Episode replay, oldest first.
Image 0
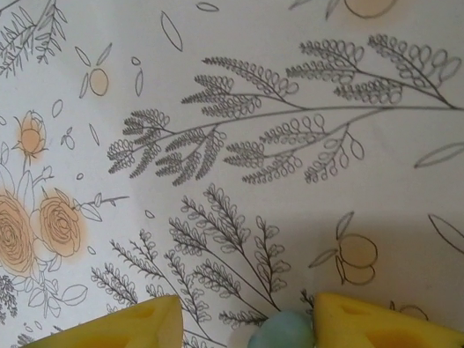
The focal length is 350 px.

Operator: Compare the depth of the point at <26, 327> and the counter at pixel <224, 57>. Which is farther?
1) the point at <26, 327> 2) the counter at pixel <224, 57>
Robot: 1
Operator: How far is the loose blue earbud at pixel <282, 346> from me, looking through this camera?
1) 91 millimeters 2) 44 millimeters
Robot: 1
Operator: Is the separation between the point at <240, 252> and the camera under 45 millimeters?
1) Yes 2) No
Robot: 2
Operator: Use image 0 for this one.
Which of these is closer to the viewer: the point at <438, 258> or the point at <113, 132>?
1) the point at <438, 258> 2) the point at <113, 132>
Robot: 1
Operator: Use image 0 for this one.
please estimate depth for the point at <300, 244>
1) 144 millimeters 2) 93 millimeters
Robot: 2
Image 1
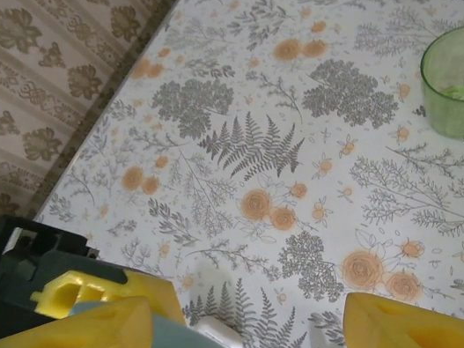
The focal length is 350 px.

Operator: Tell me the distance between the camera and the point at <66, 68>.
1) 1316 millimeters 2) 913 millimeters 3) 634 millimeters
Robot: 3
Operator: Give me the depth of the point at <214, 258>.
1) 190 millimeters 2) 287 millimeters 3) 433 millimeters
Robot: 3
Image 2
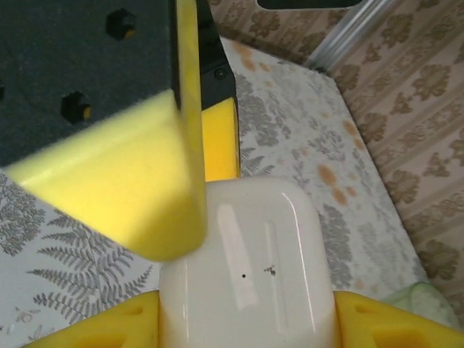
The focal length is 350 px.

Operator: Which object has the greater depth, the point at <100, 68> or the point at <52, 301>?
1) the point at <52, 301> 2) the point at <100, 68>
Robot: 1
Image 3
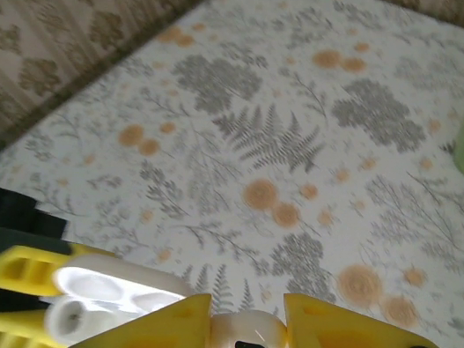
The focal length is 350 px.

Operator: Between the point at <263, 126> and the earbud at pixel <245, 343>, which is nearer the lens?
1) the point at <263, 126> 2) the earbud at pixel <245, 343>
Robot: 2
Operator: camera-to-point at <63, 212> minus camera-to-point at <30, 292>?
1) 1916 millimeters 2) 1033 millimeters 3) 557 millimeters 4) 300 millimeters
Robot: 4
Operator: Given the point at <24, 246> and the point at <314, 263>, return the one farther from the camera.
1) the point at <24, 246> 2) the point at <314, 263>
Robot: 2
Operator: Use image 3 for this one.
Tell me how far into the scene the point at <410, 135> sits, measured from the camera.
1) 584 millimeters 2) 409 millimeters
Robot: 2
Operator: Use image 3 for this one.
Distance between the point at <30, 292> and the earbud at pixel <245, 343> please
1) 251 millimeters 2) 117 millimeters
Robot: 2
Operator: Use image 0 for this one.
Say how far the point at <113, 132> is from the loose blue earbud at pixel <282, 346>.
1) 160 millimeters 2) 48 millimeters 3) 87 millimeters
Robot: 3
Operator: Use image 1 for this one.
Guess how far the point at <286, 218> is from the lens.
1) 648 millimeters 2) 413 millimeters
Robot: 2
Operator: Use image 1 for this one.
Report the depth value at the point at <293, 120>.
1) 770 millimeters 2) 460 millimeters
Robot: 2
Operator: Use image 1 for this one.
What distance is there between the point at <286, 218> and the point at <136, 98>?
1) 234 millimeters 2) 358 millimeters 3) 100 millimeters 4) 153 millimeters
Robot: 2
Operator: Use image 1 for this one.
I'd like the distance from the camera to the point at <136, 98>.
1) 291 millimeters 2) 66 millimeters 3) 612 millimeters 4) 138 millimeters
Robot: 3
